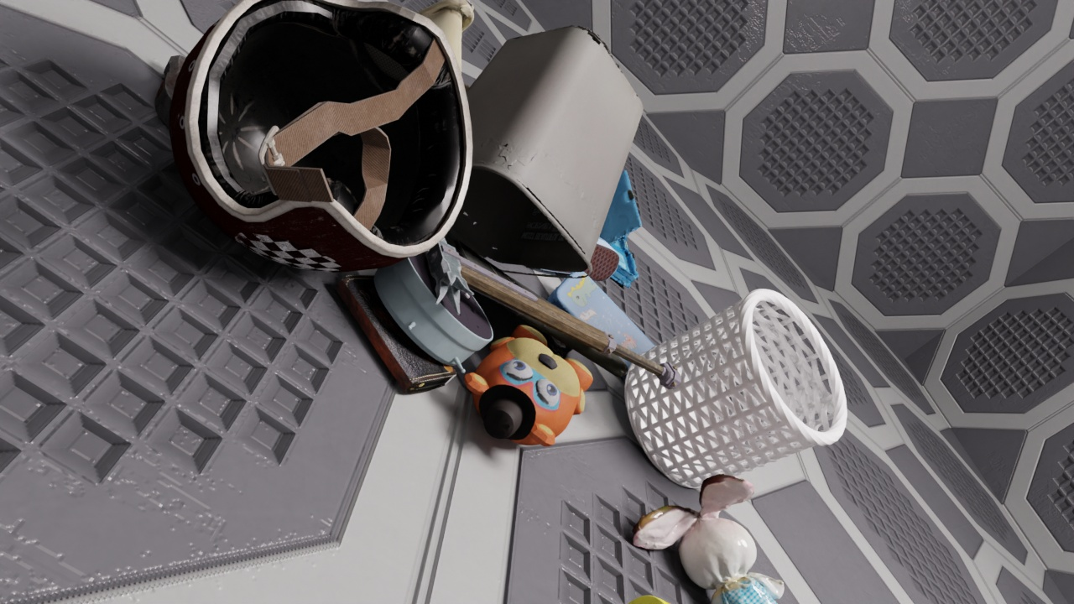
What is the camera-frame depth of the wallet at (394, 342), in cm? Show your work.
Edge pixels: (338, 278), (436, 388)
Physical span across the view: about 13.5 cm
Apparent span = sqrt((436 - 338)^2 + (388 - 278)^2) = 147 px
Focal length: about 770 px
Distance = focal length * physical span / apparent span = 770 * 13.5 / 147 = 70.7 cm
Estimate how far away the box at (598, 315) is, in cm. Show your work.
Edge pixels: (558, 285), (655, 346)
Physical span across the view: about 15.3 cm
Apparent span = sqrt((655 - 558)^2 + (346 - 285)^2) = 115 px
Distance = focal length * physical span / apparent span = 770 * 15.3 / 115 = 102.4 cm
